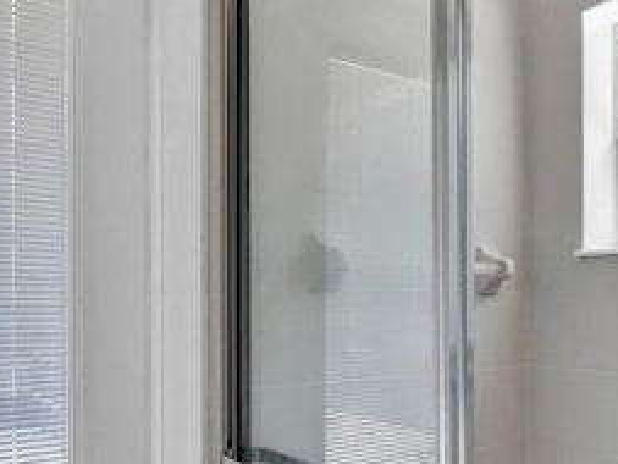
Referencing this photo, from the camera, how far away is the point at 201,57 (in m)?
1.29

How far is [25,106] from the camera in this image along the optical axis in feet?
4.02

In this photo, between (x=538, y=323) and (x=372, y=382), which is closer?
(x=372, y=382)

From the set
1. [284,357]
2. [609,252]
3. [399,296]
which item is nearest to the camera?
[399,296]

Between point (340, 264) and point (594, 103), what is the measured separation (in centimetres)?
97

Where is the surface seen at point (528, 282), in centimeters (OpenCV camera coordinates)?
(55, 12, 176)

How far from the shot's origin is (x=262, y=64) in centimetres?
122

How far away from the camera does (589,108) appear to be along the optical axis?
1.67m

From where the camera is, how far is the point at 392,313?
2.99ft

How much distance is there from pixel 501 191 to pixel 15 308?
1.07 metres

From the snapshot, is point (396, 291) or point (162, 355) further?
point (162, 355)

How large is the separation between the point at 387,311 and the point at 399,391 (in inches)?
4.1

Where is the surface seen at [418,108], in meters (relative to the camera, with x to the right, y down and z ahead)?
(0.13, -0.14, 0.88)

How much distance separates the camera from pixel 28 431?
119cm

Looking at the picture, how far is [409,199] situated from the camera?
35.0 inches

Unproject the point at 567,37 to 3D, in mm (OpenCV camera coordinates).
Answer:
(619, -465, 1717)

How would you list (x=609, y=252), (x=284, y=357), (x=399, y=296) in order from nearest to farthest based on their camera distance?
1. (x=399, y=296)
2. (x=284, y=357)
3. (x=609, y=252)

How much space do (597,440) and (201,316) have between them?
3.03 feet

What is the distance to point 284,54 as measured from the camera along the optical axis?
3.82 feet

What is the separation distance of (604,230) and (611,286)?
167 millimetres

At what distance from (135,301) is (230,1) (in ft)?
1.68

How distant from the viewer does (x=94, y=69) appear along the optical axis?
1275 mm

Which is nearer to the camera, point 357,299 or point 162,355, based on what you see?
point 357,299
